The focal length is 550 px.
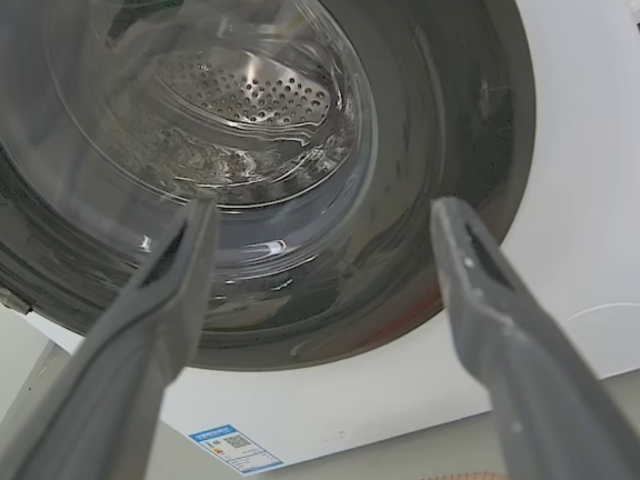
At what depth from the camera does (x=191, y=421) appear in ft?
2.281

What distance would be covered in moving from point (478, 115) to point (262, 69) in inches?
6.75

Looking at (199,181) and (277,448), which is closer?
(199,181)

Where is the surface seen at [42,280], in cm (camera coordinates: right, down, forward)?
(-25.1, 3.6, 49.8)

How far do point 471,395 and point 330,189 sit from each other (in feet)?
1.002

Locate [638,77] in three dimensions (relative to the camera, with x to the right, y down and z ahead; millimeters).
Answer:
(209, -107, 351)

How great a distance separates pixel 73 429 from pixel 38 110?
435 millimetres

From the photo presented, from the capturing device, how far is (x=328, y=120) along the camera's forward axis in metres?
0.433

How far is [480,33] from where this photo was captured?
299 millimetres

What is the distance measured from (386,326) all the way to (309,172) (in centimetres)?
14.6

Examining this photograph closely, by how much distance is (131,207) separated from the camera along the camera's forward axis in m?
0.504

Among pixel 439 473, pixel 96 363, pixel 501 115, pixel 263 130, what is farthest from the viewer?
pixel 439 473

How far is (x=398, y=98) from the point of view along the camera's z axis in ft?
1.170

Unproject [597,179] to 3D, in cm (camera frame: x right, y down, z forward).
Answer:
(20.8, -4.6, 41.0)

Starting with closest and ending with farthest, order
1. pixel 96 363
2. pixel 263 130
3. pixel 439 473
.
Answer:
pixel 96 363 → pixel 263 130 → pixel 439 473

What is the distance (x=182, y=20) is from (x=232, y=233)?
0.640ft

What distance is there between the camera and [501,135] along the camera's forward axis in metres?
0.342

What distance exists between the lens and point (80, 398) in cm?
7.4

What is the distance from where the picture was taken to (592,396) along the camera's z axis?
7.4cm

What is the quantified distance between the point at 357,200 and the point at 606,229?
0.201 metres

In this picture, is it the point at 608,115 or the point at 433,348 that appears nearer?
the point at 608,115

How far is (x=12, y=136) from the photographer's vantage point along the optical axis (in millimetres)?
433

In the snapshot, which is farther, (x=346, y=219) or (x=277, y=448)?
(x=277, y=448)
